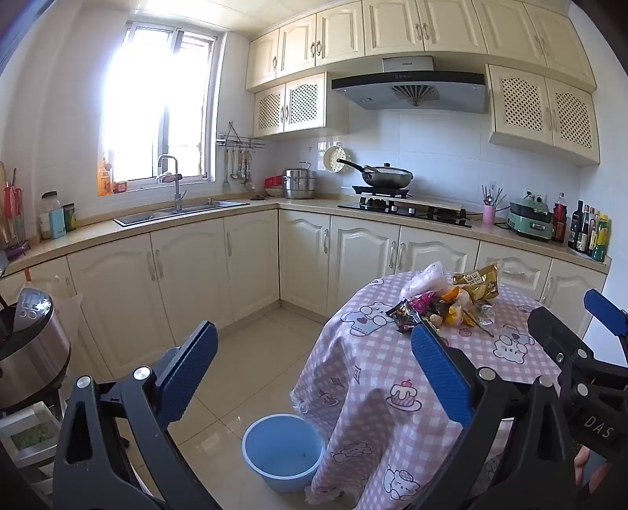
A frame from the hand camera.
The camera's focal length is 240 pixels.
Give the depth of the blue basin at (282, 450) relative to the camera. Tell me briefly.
0.67 meters, roughly.
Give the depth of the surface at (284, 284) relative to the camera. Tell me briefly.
1.73 meters, roughly.
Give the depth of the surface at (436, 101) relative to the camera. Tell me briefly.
1.18 meters, roughly.
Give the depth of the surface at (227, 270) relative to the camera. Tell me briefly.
1.33 meters, roughly.
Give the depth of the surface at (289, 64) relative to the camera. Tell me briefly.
1.39 meters, roughly.
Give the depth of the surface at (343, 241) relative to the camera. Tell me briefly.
1.36 meters, roughly.
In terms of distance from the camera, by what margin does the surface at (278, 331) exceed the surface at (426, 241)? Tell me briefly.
About 0.44 meters further away.
